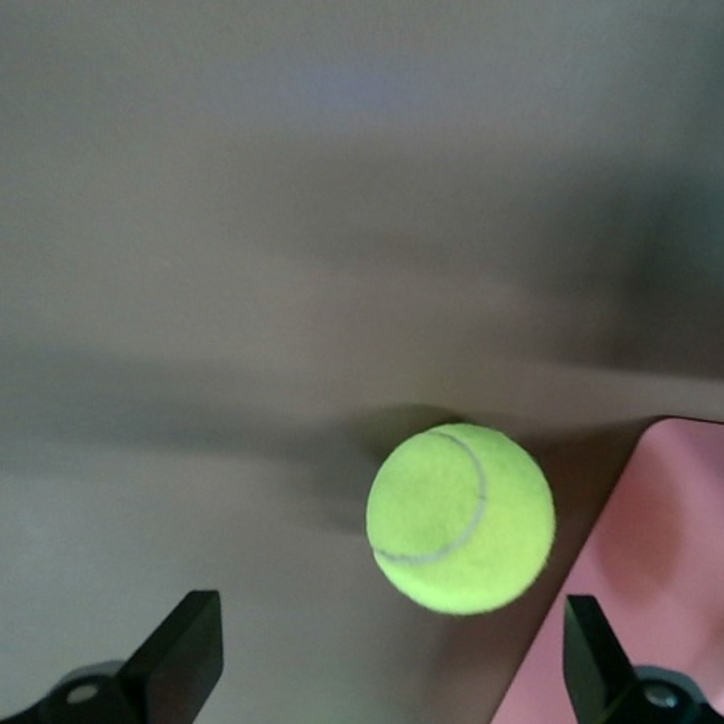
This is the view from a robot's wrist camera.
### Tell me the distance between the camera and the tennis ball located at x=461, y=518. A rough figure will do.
20 cm

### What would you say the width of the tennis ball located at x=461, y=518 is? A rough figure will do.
6 cm

